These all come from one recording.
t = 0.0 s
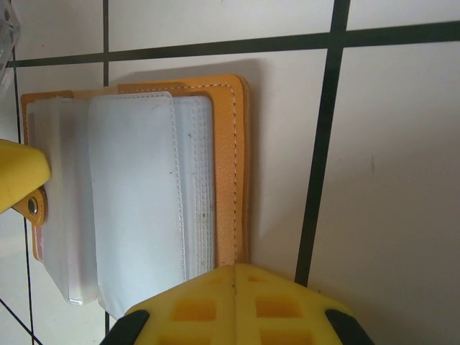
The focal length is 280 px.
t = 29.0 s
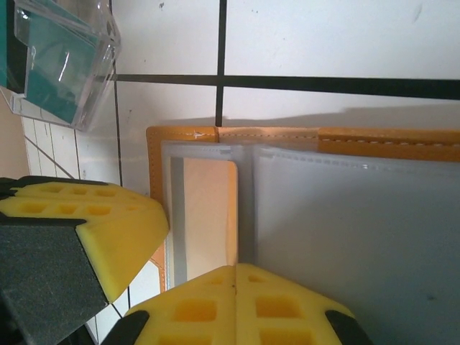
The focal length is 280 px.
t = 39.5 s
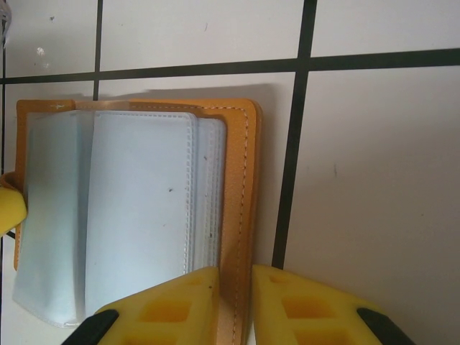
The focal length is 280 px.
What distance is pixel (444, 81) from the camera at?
Pixel (444, 81) sits about 6.6 cm away.
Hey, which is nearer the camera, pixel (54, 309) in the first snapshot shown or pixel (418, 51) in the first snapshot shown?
Pixel (418, 51) in the first snapshot shown.
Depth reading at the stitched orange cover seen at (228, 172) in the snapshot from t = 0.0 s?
8.5 cm, roughly.
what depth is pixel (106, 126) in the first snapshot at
That's 10.8 cm.
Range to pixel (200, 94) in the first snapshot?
Around 8.7 cm.
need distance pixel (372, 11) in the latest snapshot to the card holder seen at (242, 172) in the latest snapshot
The distance is about 5.5 cm.
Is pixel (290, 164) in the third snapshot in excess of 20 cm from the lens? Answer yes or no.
No
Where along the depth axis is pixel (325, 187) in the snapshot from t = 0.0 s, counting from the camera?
Around 7.7 cm.
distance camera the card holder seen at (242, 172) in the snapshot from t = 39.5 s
About 8.7 cm from the camera.
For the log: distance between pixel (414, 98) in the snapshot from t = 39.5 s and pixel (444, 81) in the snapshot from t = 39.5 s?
0.7 cm
